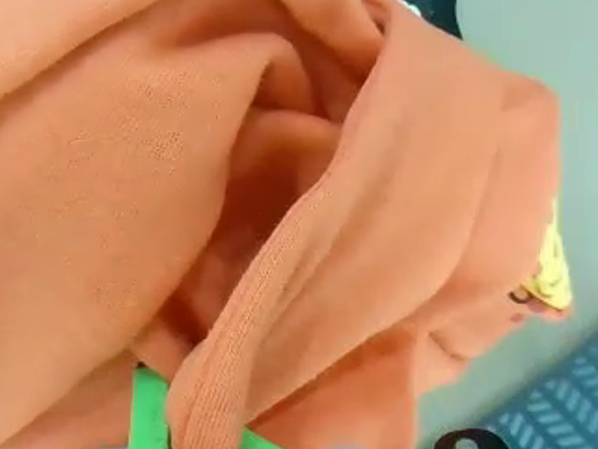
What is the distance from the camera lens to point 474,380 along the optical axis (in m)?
0.386

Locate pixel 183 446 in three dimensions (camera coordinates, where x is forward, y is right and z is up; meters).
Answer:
(0.112, -0.019, -0.038)

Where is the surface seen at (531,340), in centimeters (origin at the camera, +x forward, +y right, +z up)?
(38.8, 14.0, -6.7)

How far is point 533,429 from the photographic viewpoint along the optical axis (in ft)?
1.211

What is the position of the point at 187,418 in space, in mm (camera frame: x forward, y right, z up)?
(112, -19, -33)

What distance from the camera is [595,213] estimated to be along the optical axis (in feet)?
1.209

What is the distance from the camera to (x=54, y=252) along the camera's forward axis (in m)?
0.117

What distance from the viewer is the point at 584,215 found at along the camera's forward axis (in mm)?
367

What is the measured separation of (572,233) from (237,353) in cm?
30.6

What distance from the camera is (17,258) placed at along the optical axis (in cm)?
11.6

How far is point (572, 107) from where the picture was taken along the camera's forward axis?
34.1 centimetres

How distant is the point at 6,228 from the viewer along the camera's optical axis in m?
0.116

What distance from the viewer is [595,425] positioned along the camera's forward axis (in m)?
0.344
